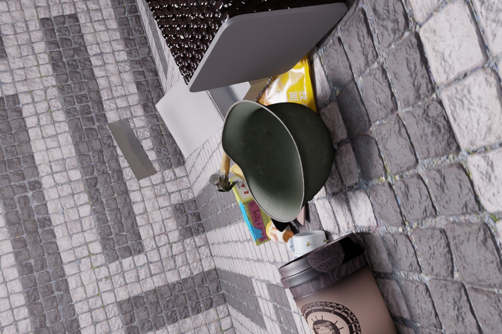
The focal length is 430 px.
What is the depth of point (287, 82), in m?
0.875
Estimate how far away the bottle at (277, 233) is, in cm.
119.6
